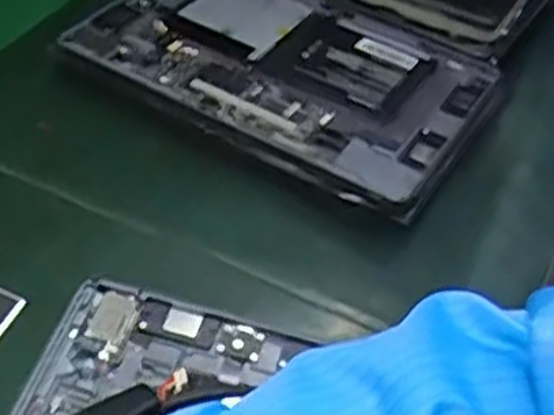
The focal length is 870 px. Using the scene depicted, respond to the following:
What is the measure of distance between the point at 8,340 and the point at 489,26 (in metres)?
0.366

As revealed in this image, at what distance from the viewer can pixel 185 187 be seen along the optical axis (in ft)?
1.678

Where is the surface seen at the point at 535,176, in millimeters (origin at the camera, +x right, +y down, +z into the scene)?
(164, -20, 559)

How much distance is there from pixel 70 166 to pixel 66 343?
0.492 feet

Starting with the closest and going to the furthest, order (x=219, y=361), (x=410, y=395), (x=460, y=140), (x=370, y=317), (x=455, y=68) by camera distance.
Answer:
(x=410, y=395) < (x=219, y=361) < (x=370, y=317) < (x=460, y=140) < (x=455, y=68)

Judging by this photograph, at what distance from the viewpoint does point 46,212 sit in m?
0.493

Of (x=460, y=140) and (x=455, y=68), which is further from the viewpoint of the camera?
(x=455, y=68)

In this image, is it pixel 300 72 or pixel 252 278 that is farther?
pixel 300 72

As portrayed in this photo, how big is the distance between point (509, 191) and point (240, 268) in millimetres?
189

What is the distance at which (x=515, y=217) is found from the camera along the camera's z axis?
539 mm

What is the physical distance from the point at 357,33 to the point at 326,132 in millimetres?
112

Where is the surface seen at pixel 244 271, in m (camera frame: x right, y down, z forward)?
(-0.018, 0.036, 0.488)

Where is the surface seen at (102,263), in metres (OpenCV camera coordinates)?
(-0.095, 0.031, 0.473)

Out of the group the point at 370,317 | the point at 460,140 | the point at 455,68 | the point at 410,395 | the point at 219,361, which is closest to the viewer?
the point at 410,395

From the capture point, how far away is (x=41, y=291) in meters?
0.449

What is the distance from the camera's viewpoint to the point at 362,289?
494mm

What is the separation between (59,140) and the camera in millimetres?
533

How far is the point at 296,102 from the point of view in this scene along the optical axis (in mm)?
541

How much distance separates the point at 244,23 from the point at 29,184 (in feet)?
0.592

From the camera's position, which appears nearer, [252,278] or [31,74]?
[252,278]

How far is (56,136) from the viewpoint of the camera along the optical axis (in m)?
0.536

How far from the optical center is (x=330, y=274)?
1.625 feet

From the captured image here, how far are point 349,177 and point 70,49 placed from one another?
7.78 inches
